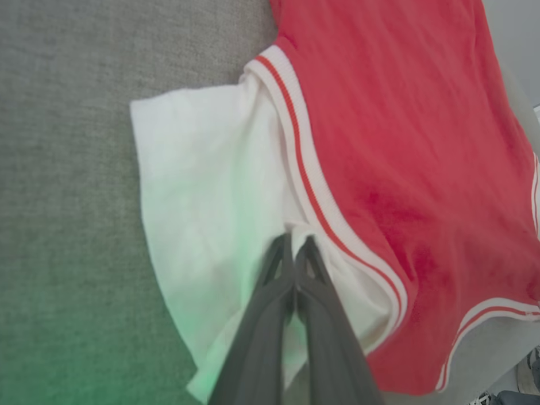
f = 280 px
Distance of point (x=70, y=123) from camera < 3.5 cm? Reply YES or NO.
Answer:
NO
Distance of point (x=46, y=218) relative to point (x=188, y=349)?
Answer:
5.5 cm
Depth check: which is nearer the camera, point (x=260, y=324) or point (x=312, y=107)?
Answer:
point (x=260, y=324)
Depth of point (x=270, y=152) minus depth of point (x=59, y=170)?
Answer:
2.6 cm
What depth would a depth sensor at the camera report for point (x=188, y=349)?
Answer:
9.0 cm
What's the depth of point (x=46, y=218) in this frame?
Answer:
7.9 cm
